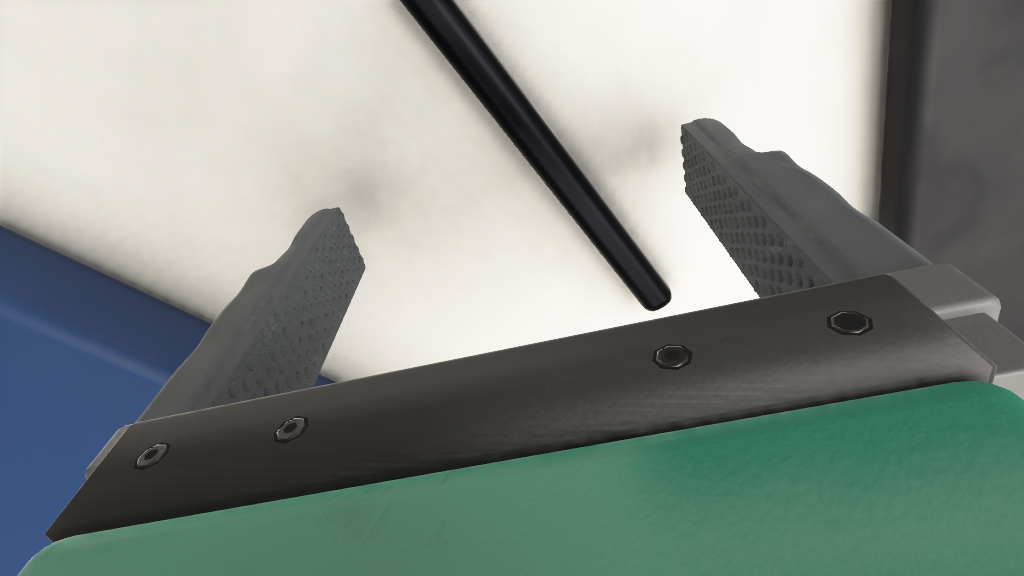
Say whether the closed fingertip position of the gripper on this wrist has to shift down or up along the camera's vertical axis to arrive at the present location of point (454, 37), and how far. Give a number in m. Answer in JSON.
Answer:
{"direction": "up", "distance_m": 0.047}

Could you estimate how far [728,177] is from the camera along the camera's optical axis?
5.26 inches

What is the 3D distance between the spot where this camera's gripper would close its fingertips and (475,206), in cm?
3.1

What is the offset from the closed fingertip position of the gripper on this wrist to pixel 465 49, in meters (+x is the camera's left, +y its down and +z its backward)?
(0.014, -0.044, 0.013)

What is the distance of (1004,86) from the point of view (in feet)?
0.557

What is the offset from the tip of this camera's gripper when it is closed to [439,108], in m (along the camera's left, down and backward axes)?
(0.025, -0.033, -0.009)

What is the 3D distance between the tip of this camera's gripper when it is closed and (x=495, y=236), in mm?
36

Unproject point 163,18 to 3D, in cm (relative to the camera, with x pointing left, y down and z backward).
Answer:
(11.0, -8.5, -17.7)

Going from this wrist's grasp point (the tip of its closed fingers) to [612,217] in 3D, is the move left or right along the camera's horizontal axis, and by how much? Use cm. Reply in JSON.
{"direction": "right", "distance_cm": 3.6}

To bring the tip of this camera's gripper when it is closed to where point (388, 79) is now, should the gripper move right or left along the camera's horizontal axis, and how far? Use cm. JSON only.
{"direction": "left", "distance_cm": 4.1}

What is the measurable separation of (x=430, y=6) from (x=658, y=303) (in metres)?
0.132

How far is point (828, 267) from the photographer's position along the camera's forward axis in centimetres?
9.4

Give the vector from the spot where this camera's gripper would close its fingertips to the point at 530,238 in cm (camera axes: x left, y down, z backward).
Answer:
(-0.7, 0.9, -3.4)

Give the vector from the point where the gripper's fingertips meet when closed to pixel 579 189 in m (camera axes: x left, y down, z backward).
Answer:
(-0.023, -0.005, -0.011)

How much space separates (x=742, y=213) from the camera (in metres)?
0.129

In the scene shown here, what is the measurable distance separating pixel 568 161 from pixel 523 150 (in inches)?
0.62

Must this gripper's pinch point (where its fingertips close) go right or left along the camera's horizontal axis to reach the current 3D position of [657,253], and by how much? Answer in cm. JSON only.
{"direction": "right", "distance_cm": 5.7}

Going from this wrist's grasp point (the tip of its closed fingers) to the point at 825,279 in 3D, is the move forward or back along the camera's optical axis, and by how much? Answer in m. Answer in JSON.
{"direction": "back", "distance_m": 0.091}

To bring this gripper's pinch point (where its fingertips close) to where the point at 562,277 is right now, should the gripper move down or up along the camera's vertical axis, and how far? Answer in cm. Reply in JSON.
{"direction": "down", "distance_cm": 2.4}
